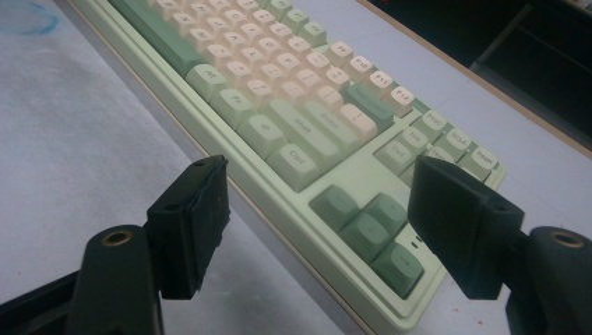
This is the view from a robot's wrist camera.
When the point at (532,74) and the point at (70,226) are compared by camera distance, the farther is the point at (532,74).
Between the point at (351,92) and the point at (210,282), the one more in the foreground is the point at (210,282).
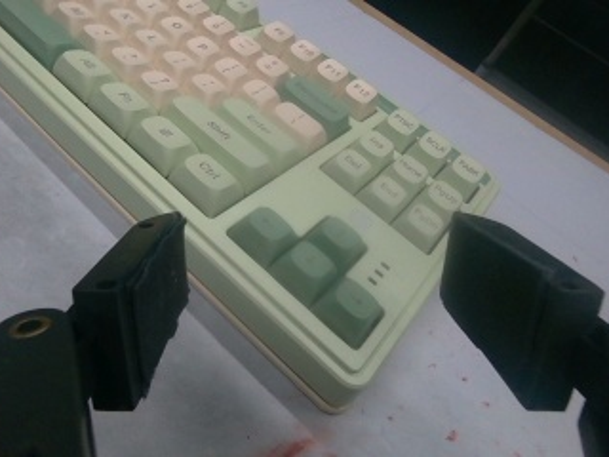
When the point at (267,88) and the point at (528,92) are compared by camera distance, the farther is the point at (528,92).
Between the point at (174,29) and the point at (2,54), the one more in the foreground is the point at (2,54).
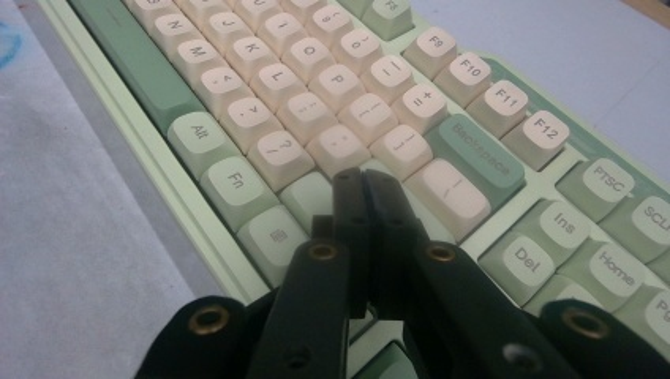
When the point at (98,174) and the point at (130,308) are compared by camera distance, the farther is the point at (98,174).
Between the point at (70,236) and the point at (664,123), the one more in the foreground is the point at (70,236).
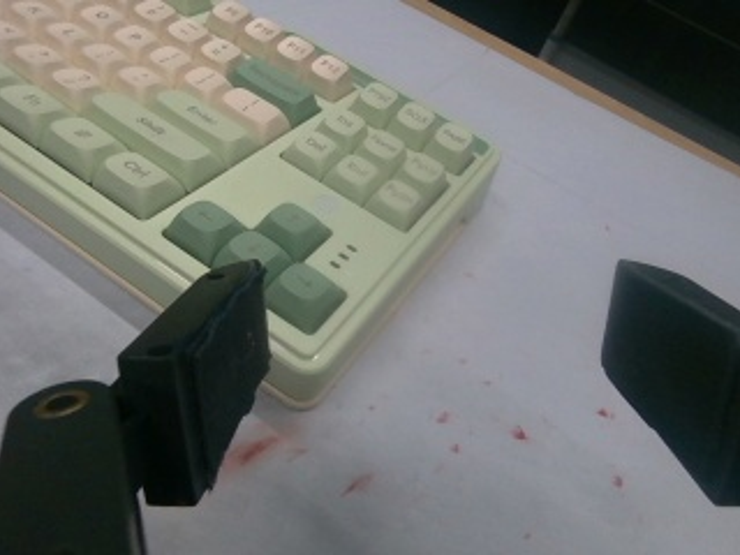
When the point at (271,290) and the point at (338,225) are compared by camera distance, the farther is the point at (338,225).
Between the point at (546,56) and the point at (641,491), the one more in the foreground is the point at (641,491).
